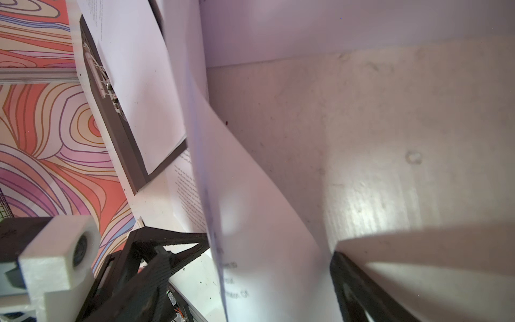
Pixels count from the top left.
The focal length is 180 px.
Could you tell me how far to the left or right the sheet at (122, 25) is from the fingers? 13.9 cm left.
how far do the fingers have to go forward to get to the sheet at (122, 25) Approximately 18.6 cm.
